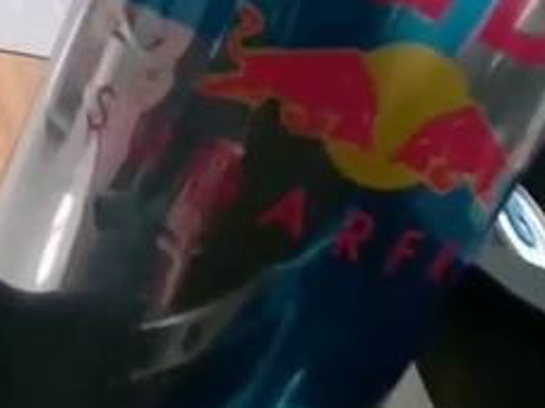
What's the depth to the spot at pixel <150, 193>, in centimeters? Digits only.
7.4

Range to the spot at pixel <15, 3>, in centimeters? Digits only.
45.0

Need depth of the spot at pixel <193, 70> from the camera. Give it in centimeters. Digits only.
7.2

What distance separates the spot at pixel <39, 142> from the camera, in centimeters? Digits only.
8.0

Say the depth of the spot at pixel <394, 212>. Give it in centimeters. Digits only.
7.6

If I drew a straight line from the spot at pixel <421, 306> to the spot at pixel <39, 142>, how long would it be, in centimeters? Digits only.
4.2

